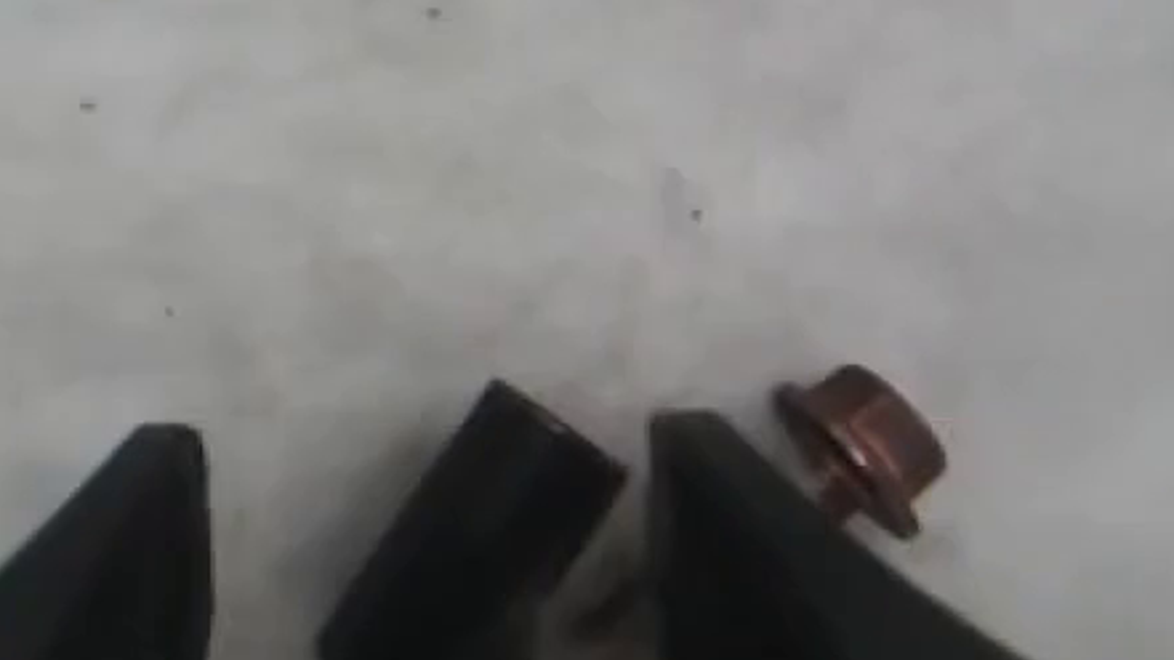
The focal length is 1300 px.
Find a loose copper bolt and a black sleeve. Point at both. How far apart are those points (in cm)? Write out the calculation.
Loose copper bolt: at (866, 443), depth ≈ 14.0 cm
Black sleeve: at (475, 573), depth ≈ 13.3 cm
Gap in the image plane ≈ 4.4 cm
Depth gap = 14.0 − 13.3 = 0.7 cm
Distance = √(gap in the image plane² + depth gap²) = √(4.4² + 0.7²) = 4.5 cm
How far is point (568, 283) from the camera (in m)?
0.153
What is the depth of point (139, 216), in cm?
14.6
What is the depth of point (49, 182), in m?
0.145
